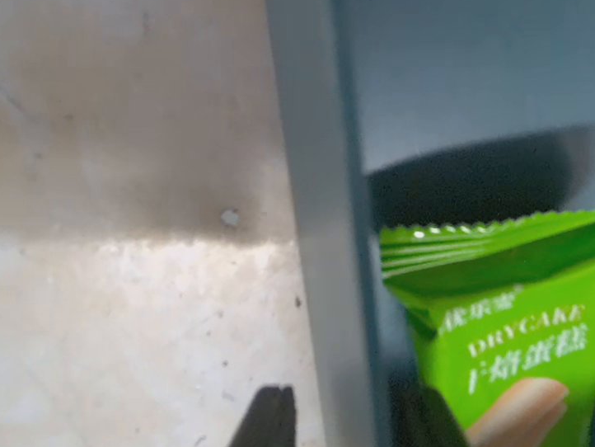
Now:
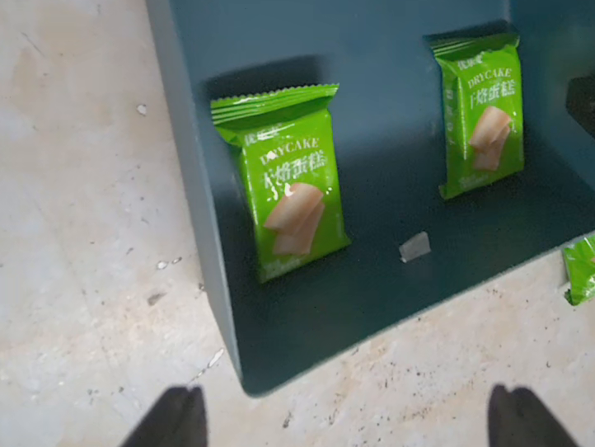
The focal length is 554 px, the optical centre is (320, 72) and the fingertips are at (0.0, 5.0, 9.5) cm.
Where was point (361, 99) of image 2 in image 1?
out of view
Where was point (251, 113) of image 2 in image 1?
[458, 257]
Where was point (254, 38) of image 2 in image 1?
[474, 102]
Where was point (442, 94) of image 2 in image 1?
out of view
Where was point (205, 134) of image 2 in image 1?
[368, 282]
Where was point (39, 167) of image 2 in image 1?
[35, 317]
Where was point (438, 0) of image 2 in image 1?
out of view
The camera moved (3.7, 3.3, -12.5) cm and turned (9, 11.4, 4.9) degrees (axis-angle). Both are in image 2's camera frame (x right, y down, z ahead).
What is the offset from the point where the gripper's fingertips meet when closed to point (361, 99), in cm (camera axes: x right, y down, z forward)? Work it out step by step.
Same point in image 1: out of view, so can't triangulate
Depth ≈ 25.6 cm
Right of the camera = (x − centre x) × depth ÷ focal length = (361 − 320) × 25.6 ÷ 554 = 1.9 cm
Down from the camera = (y − centre y) × depth ÷ focal length = (99 − 72) × 25.6 ÷ 554 = 1.2 cm
Offset = (right, down, depth) − fingertips = (1.9, 1.2, 25.6) − (0.0, 5.0, 9.5) = (1.9, -3.8, 16.1) cm
Would closing now pinch that exact spot? no
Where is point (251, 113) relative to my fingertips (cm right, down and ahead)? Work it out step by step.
Same point in image 1: (458, 257)
Lens distortion: small
Without the rotation = (458, 257) rotated by (-9, -11.4, -4.9) degrees = (370, 343)
Disparity in y = 343 − 113 = 230 px
Pixels from centre = 343 − 72 = 271 px
Depth = (focal length × move down − pixels from centre × move ahead) ÷ disparity = (554 × 3.3 − 271 × (-12.5)) ÷ 230 = (1828.2 − (-3387.5)) ÷ 230 = 5215.7 ÷ 230 = 22.7 cm
Right of the camera = (x − centre x) × depth ÷ focal length = (251 − 320) × 22.7 ÷ 554 = -2.8 cm
Down from the camera = (y − centre y) × depth ÷ focal length = (113 − 72) × 22.7 ÷ 554 = 1.7 cm
Offset = (right, down, depth) − fingertips = (-2.8, 1.7, 22.7) − (0.0, 5.0, 9.5) = (-2.8, -3.3, 13.2) cm
Would closing now pinch that exact spot? no
